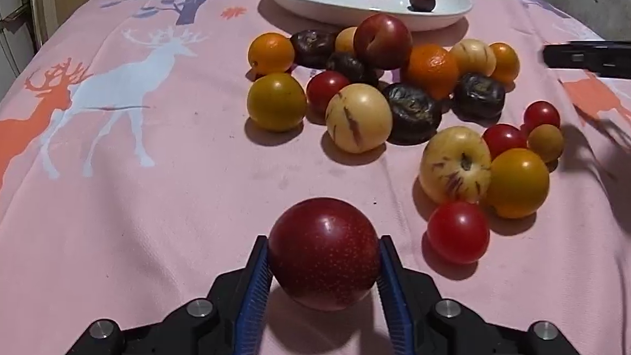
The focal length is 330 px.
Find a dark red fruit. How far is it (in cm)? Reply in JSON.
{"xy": [322, 245], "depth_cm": 9.6}
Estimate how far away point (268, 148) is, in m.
0.202
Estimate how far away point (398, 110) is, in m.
0.203
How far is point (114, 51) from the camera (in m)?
0.286
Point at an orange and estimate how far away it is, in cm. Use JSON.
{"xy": [431, 69], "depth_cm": 21.9}
